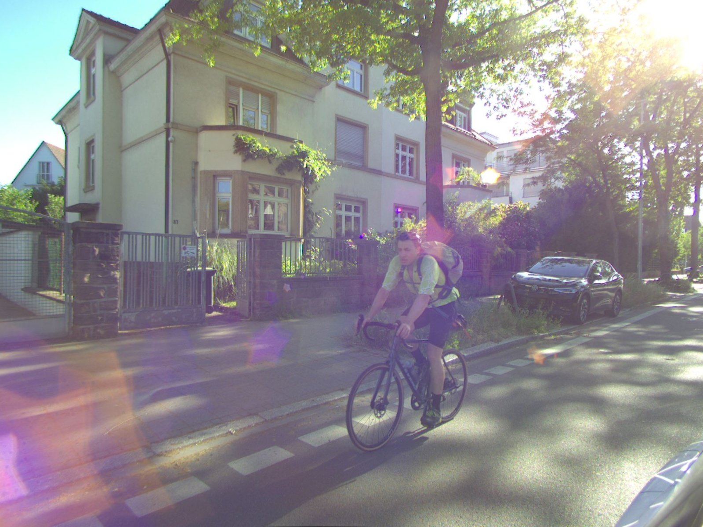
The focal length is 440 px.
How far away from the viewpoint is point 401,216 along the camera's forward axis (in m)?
21.4

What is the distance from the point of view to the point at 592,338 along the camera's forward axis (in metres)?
8.98

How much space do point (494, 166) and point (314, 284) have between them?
122ft

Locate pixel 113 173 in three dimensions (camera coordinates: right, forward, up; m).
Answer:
(-8.76, 15.38, 3.20)

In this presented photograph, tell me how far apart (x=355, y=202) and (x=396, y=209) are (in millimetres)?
2825

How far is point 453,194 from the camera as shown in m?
23.5

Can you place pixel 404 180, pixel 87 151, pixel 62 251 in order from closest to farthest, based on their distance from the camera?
1. pixel 62 251
2. pixel 87 151
3. pixel 404 180

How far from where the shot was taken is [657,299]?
17.5 m

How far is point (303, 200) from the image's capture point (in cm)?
1581

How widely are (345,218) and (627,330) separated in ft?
43.6

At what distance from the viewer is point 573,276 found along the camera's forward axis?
11.4 meters

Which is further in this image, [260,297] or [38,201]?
[38,201]

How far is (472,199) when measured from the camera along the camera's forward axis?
2362 cm

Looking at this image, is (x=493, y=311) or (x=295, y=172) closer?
(x=493, y=311)

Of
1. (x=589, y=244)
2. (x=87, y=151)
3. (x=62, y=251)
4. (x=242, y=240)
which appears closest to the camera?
(x=62, y=251)

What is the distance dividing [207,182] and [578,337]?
10462mm

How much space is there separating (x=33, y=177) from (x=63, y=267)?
56.4 m

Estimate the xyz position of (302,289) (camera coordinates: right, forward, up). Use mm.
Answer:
(-1128, 9936, -578)

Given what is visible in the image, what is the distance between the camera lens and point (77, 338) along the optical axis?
21.5ft

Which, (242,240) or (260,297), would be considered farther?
(242,240)

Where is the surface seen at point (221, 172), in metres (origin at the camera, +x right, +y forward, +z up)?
(-3.98, 13.05, 2.68)

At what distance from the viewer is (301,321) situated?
29.3 ft

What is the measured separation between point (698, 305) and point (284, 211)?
14780mm
